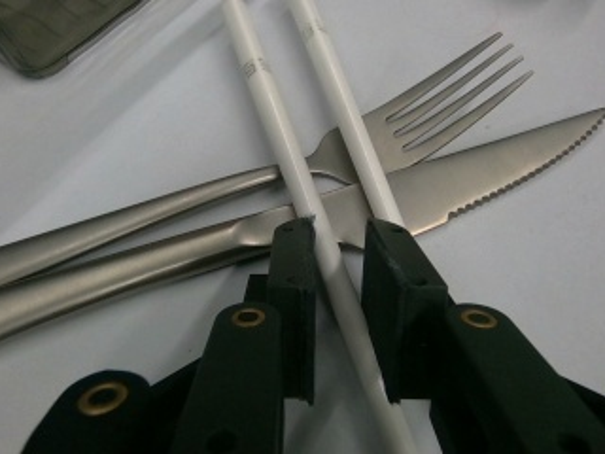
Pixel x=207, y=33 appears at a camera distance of 14.9 centimetres.
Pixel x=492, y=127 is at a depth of 13.5 centimetres.
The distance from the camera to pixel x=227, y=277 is 11.1 centimetres.
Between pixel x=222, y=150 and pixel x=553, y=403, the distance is 10.7 centimetres.
